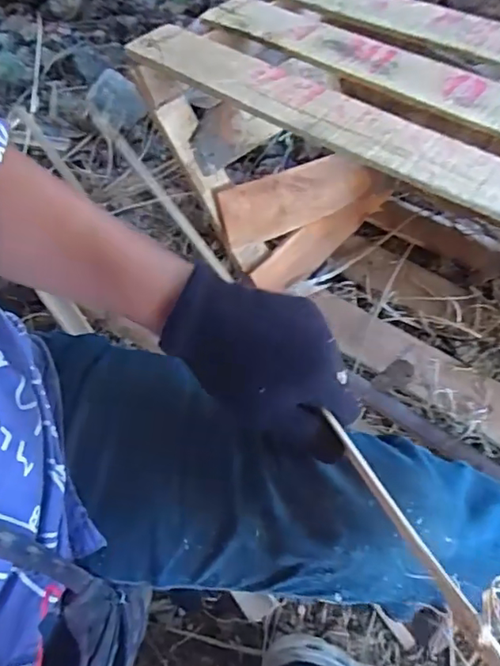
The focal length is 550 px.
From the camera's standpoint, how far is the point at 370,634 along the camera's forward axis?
25.91 inches

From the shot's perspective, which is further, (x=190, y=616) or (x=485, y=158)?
(x=190, y=616)

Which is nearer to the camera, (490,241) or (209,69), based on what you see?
(209,69)

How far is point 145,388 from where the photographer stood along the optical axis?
44.3 centimetres

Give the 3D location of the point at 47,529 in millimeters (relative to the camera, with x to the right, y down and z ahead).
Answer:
(-144, 139, 396)

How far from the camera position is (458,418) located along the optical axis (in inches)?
27.12

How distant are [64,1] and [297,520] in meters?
1.199

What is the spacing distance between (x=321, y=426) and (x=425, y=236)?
0.588m

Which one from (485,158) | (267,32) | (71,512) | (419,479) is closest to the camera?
(419,479)

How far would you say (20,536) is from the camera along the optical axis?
35.7 cm

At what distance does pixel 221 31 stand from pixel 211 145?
13.1 centimetres

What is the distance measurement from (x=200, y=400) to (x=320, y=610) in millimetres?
400

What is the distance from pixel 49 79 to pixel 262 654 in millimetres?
1013

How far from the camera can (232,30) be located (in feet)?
2.127

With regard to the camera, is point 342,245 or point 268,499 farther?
point 342,245

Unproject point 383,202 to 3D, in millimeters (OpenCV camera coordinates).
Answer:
(215, -211, 883)

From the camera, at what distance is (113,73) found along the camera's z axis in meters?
0.938

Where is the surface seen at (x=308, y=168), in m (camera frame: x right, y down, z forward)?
(0.080, -0.227, 0.754)

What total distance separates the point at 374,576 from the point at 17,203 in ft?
1.064

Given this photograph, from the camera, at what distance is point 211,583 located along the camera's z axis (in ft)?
1.394

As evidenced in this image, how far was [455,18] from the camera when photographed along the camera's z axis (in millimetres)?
643

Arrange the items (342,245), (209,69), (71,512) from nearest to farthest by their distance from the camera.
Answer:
(71,512)
(209,69)
(342,245)

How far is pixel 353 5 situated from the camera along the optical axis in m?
0.678
